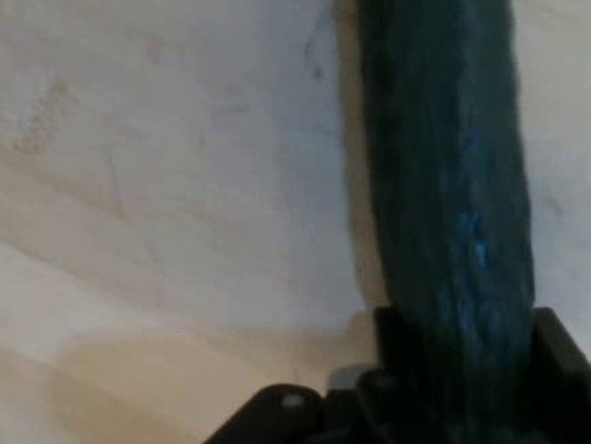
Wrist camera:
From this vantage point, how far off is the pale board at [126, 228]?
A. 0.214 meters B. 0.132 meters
A
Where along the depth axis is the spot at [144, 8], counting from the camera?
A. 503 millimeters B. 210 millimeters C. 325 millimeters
B
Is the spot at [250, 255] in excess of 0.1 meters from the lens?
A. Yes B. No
A
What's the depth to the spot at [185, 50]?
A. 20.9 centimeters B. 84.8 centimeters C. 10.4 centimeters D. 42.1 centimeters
A
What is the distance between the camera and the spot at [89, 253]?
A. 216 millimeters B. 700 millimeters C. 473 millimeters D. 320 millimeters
A
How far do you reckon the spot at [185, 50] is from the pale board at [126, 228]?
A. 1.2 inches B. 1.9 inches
B
